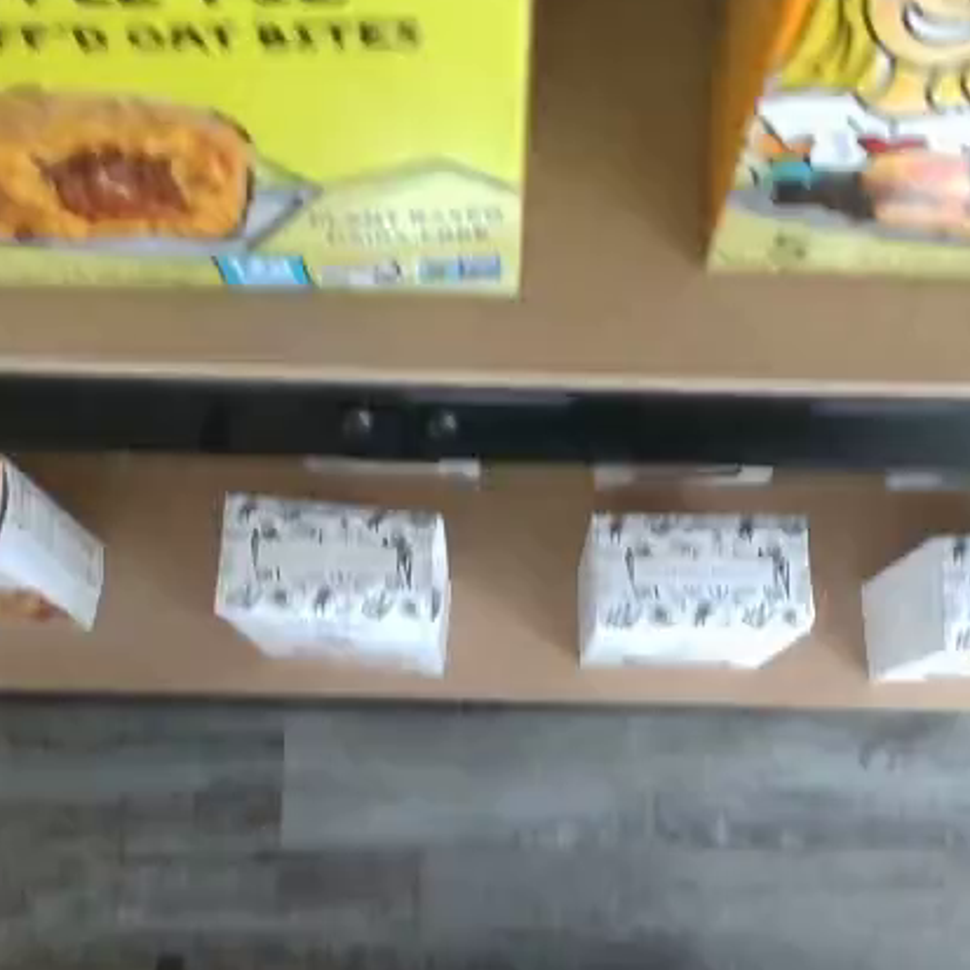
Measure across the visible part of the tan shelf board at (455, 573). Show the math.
Actual span ≈ 14.7 cm
Edge pixels: (453, 698), (458, 485)
Span in pixels = √((458 - 453)² + (698 - 485)²) = 213 px
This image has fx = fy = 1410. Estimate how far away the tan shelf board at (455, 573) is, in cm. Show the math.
Depth = focal length · actual span / span in pixels = 1410 · 14.7 / 213 = 97.3 cm
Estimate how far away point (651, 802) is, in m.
1.002
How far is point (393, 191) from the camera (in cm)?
27.5
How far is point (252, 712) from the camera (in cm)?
101.3
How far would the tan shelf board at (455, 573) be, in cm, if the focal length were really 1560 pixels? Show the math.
Depth = focal length · actual span / span in pixels = 1560 · 14.7 / 213 = 107.7 cm
